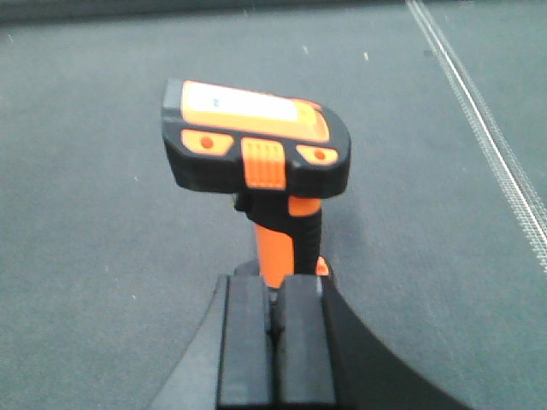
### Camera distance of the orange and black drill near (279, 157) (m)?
0.212 m

